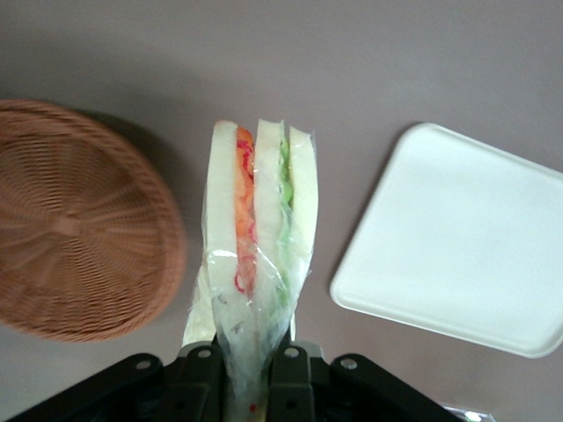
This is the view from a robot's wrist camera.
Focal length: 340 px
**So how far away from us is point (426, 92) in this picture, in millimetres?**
Approximately 385 mm.

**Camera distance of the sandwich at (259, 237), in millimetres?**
Approximately 130 mm.

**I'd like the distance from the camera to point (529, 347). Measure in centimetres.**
Approximately 53.9 cm.

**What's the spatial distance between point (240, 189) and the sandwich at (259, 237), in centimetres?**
Approximately 2.2 cm.

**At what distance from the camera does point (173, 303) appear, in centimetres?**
Approximately 47.9 cm.

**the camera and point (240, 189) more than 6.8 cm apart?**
Yes.

